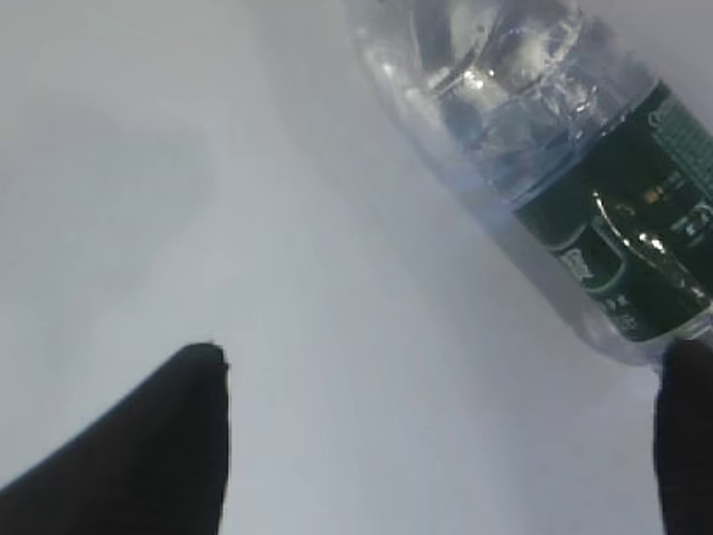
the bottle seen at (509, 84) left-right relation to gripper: Right
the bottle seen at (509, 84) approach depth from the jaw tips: 13.3 cm
